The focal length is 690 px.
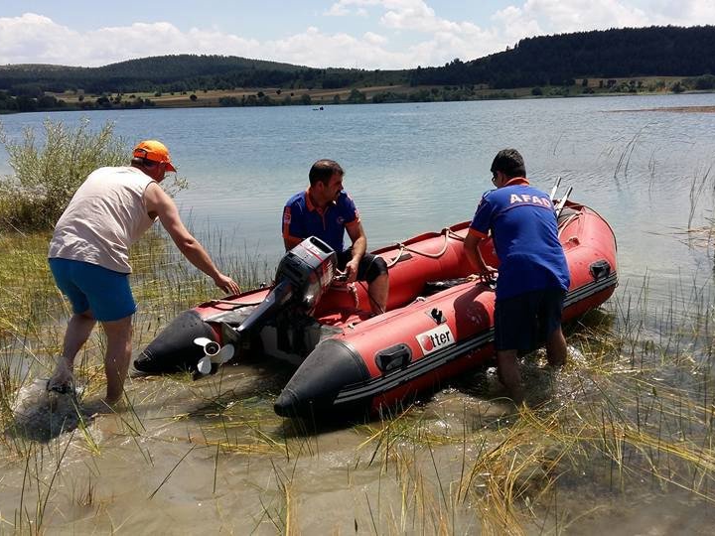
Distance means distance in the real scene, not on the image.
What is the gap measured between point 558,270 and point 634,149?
15.3 metres

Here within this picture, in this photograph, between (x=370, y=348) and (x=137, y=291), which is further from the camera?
(x=137, y=291)

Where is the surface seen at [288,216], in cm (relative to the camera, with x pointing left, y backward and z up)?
(51, -515, 38)

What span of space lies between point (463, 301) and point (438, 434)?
121 centimetres

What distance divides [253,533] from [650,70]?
8619 centimetres

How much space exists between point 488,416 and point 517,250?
3.36 feet

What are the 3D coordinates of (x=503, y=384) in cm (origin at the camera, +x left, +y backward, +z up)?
(-94, -441, -75)

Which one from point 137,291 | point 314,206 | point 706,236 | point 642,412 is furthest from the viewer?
point 706,236

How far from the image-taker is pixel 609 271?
19.0ft

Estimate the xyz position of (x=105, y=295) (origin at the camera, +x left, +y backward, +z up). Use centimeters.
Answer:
(135, -378, -15)

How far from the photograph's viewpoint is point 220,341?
16.0 feet

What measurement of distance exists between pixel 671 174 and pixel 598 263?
9574 mm

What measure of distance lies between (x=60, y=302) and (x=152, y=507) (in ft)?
12.1

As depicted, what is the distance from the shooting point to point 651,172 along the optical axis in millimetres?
14485

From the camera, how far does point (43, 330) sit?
5.70m

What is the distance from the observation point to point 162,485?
334 cm

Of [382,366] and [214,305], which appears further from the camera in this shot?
[214,305]

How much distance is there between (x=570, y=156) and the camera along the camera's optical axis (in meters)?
18.1

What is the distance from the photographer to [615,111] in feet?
118

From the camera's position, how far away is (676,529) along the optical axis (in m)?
2.92

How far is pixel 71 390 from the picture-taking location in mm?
4109

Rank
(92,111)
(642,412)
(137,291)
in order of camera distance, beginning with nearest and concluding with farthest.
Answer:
(642,412)
(137,291)
(92,111)

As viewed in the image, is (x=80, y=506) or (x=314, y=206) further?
(x=314, y=206)
